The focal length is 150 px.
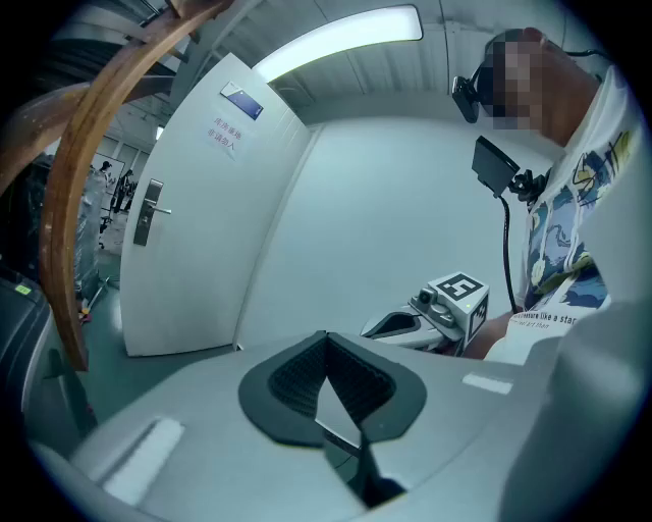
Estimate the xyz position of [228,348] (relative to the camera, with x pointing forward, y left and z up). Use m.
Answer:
(1.098, 0.843, -0.779)

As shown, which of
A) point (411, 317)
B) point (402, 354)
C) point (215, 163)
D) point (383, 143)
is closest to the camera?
point (402, 354)

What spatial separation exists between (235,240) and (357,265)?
79.5 centimetres

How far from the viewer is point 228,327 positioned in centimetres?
108.3

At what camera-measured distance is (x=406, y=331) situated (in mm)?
182

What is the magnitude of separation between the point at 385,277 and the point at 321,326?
47.2cm

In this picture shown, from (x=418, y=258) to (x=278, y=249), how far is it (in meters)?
0.879

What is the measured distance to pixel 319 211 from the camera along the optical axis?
960 millimetres

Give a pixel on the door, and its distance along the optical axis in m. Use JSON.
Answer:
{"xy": [204, 203], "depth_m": 0.700}

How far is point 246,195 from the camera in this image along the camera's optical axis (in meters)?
0.884

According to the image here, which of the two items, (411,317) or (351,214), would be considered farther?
(351,214)

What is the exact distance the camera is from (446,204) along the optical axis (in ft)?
2.172

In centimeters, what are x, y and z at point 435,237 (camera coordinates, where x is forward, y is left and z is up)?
(68.0, -55.8, 11.1)

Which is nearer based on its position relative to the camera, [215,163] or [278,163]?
[215,163]

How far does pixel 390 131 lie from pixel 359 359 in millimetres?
1250

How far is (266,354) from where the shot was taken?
7.5 cm

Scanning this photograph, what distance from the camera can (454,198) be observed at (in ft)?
2.114

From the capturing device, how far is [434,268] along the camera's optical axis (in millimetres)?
671
